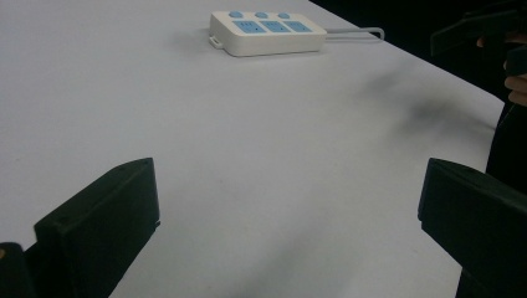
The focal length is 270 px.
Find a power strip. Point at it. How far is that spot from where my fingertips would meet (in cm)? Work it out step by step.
Where the fingertips would meet: at (286, 167), depth ≈ 11.4 cm
Power strip: at (247, 34), depth ≈ 32.1 cm
Forward = object depth − fingertip depth = 32.1 − 11.4 = 20.7 cm
Right of the fingertips ≈ -2.8 cm
Down from the fingertips ≈ -14.5 cm
Straight-line distance = √(forward² + right² + down²) = √(20.7² + (-2.8)² + (-14.5)²) = 25.4 cm
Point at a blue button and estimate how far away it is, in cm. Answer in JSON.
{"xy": [235, 15], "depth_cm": 35.4}
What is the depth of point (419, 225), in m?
0.215
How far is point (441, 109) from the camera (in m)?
0.378
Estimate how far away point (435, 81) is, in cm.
44.9
